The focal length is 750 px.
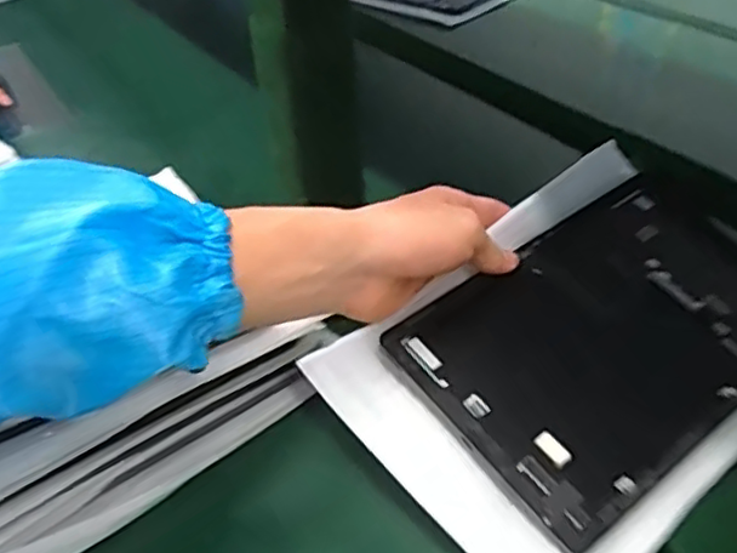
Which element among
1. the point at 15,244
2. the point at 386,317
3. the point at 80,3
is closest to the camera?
the point at 15,244

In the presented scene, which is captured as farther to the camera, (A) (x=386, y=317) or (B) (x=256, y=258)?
(A) (x=386, y=317)

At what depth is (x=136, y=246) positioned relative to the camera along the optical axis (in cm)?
31.8

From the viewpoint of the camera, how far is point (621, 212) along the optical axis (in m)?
0.507

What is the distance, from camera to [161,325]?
12.35 inches

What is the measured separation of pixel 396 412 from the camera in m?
0.405

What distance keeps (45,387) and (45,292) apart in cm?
4.4

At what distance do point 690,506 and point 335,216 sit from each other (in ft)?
0.754

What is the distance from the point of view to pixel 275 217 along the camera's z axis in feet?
1.211

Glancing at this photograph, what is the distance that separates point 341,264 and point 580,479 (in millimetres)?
163

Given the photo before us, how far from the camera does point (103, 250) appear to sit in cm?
30.6

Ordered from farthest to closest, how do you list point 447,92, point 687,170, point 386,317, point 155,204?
point 447,92 > point 687,170 > point 386,317 > point 155,204

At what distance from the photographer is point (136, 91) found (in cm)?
124.5

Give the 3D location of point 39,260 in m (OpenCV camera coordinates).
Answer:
(-0.129, -0.006, 0.294)

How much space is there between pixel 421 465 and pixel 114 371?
162 mm

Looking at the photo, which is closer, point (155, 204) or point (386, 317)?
point (155, 204)

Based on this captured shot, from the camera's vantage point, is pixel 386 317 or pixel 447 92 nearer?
pixel 386 317

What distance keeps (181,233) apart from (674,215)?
0.511 meters

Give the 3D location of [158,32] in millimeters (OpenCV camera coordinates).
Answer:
(-340, -395, 1214)

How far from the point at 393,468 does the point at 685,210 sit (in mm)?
436

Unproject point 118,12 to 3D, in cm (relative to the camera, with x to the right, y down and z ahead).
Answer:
(-39.9, -42.1, 119.8)

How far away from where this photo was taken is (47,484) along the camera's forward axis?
1.284 feet

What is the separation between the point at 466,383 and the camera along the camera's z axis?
0.407 metres
